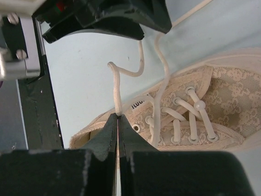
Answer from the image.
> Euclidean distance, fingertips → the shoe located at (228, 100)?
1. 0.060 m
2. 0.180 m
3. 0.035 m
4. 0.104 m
4
